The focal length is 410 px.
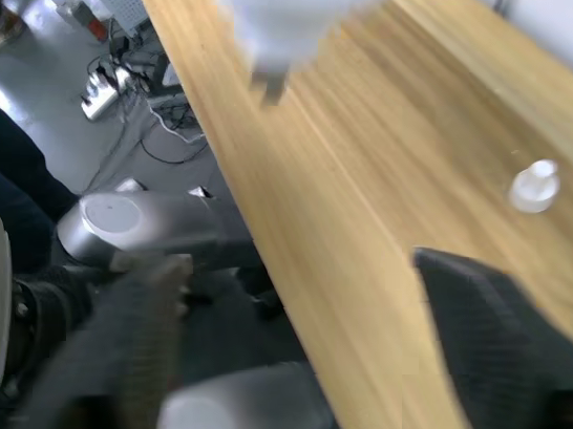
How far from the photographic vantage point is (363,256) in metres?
0.34

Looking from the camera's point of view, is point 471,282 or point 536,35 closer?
point 471,282

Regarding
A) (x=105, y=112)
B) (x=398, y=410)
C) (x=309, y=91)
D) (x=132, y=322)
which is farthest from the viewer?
(x=105, y=112)

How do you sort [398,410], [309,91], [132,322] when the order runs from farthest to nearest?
[309,91]
[398,410]
[132,322]

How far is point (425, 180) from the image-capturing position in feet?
1.13

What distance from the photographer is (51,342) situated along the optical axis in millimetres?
283

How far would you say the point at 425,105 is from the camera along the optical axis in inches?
14.81

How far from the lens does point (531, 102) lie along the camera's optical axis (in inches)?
13.57

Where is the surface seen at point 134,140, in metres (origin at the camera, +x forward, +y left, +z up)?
(1.389, 0.521, 0.254)

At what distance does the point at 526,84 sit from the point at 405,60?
10.9 cm

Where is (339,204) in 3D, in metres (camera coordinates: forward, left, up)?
(0.362, -0.046, 0.009)

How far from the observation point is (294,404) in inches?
13.13

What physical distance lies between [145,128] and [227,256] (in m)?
1.02

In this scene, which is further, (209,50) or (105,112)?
(105,112)

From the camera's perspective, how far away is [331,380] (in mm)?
304

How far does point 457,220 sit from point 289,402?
19.8 cm

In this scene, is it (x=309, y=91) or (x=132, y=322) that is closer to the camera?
(x=132, y=322)

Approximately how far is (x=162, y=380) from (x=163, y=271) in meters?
0.02

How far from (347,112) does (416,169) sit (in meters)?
0.09

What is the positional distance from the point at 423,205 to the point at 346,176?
0.07 metres

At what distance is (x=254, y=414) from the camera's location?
1.034ft

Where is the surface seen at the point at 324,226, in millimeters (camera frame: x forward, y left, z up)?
(356, -33, -10)

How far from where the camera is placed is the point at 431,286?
3.83 inches
